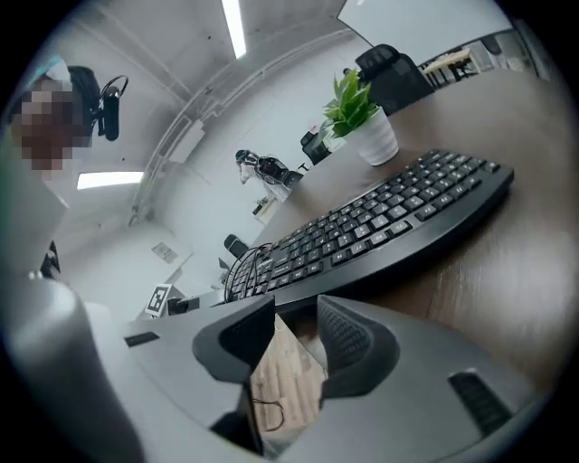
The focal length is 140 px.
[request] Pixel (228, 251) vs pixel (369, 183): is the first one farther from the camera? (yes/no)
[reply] Yes
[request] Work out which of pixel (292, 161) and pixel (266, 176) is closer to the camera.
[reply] pixel (266, 176)
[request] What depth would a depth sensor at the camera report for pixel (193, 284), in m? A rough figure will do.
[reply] 2.6
